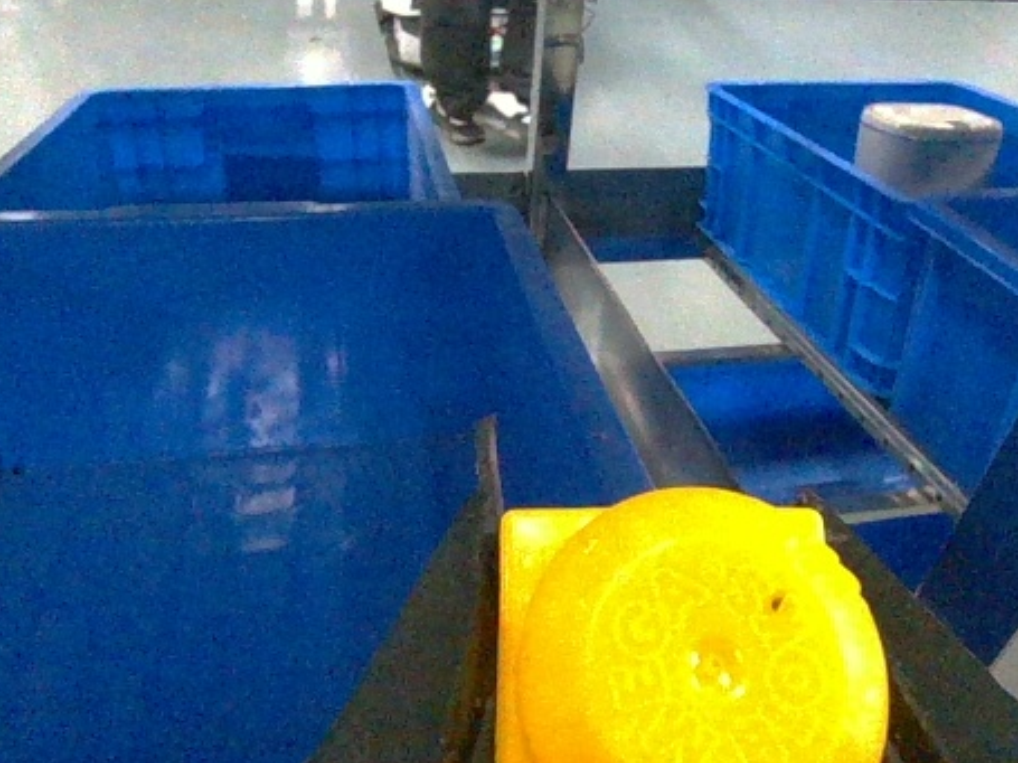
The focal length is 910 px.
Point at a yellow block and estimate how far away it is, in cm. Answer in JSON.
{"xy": [685, 679], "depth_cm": 6.4}
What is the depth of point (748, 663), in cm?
6.6
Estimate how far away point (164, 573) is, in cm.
50.3
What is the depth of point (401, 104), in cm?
94.0
